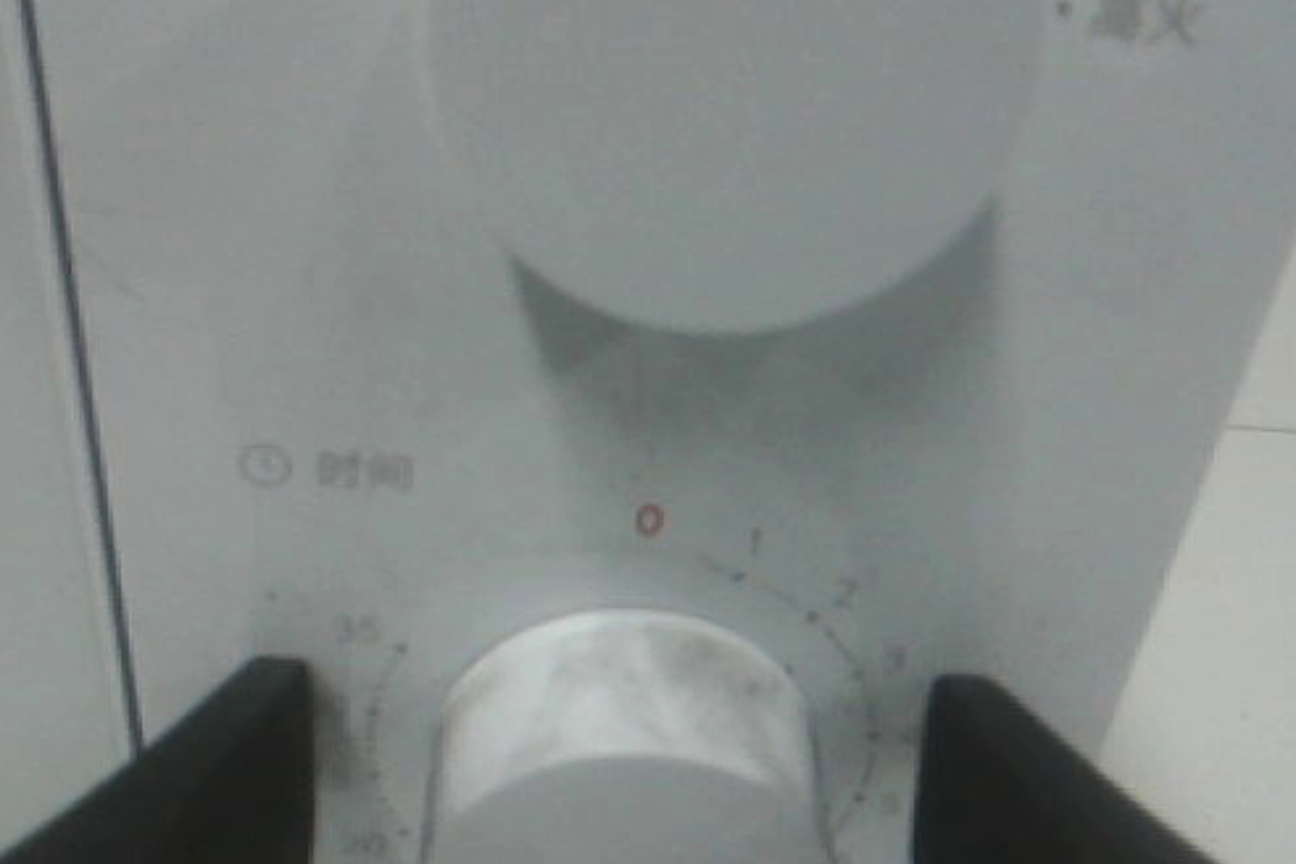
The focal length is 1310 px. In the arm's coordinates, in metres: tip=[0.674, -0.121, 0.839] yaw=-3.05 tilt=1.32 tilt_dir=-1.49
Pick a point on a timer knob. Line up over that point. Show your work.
Timer knob: pixel (630, 820)
Going straight down, the gripper lands at: (632, 756)
Error right in the image ≈ 0.000 m
Error up in the image ≈ -0.011 m
Image right, in the arm's axes = (cos(yaw), sin(yaw)) = (cos(-3.05), sin(-3.05)) = (-0.996, -0.091)
Image up, in the arm's axes = (-sin(yaw), cos(yaw)) = (0.091, -0.996)
Move = error right * image right + error up * image up = 0.000 * (-0.996, -0.091) + (-0.011) * (0.091, -0.996) = (-0.001, 0.011) m
Goal = tip + move = (0.674, -0.121) + (-0.001, 0.011) = (0.673, -0.110) m
Distance to move = sqrt((-0.001)^2 + 0.011^2) = 0.011 m
Lined up before moving (within 0.02 m)? 0.011 < 0.02, so yes
